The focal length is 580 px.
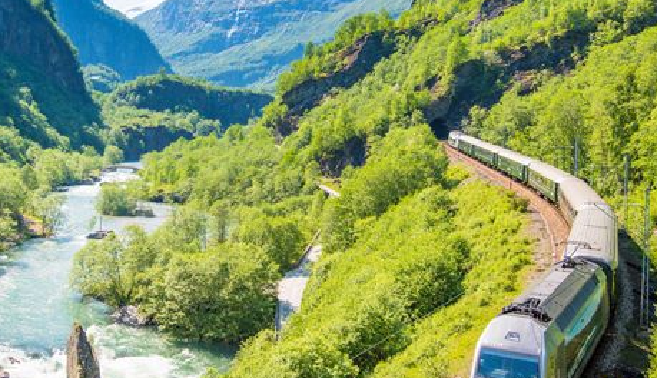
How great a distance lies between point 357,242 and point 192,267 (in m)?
18.9

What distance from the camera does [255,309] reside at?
196 feet

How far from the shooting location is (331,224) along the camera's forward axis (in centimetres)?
7386

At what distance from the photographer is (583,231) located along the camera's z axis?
33.9m

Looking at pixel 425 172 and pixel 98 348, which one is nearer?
pixel 98 348

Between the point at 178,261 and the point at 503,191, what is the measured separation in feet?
112

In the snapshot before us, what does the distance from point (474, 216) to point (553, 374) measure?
35.8 m

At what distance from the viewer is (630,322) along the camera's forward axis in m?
31.6

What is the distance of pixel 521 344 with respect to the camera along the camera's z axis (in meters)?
19.1

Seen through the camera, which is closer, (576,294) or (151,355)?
(576,294)

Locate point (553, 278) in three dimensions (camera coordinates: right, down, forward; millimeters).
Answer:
(9253, 3744, 24512)

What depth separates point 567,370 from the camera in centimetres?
2127

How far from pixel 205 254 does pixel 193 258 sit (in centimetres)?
226

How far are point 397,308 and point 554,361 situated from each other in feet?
60.9

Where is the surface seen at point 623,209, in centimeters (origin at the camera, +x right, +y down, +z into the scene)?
(2575, 193, 5267)

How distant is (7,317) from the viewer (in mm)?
61125

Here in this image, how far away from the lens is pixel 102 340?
55309mm

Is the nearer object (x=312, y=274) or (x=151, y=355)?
(x=151, y=355)

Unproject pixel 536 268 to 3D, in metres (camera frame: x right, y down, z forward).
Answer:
(13.17, 5.13, 37.78)

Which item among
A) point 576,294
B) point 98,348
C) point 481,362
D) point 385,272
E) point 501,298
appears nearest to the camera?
point 481,362

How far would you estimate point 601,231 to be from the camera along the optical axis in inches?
1332

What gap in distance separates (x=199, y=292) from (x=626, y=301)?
39019 mm

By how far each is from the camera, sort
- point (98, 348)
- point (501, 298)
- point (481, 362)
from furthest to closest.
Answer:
point (98, 348)
point (501, 298)
point (481, 362)
